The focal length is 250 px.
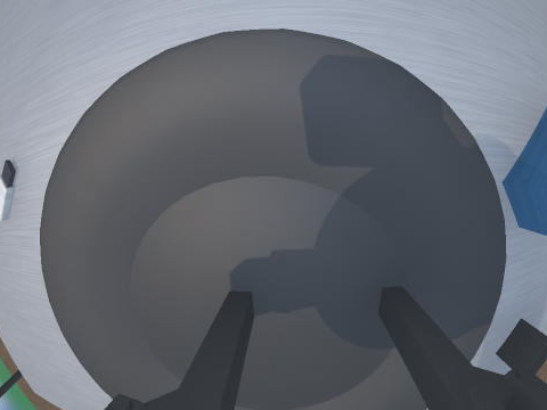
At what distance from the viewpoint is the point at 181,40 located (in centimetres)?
8.1

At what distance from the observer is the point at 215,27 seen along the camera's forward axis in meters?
0.08

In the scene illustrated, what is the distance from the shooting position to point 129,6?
78mm

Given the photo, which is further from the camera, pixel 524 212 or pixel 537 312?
pixel 537 312

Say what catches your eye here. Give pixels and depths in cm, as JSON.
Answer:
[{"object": "block", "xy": [524, 346], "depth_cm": 8.2}, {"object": "plate", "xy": [271, 215], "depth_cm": 8.7}]

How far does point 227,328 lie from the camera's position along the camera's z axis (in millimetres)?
67

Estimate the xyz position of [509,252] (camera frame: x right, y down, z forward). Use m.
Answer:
(0.134, 0.028, 0.091)

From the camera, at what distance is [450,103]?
0.08m

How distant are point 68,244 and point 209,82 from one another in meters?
0.09

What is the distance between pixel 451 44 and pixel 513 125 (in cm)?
5.6

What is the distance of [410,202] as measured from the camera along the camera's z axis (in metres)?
0.08

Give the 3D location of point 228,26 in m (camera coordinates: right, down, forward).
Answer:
(-0.020, -0.072, 0.080)

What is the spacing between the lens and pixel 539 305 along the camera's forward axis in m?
0.10

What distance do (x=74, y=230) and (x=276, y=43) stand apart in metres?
0.10

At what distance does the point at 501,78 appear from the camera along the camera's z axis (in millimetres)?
77

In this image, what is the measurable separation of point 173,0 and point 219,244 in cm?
11.0

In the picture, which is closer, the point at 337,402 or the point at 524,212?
the point at 524,212
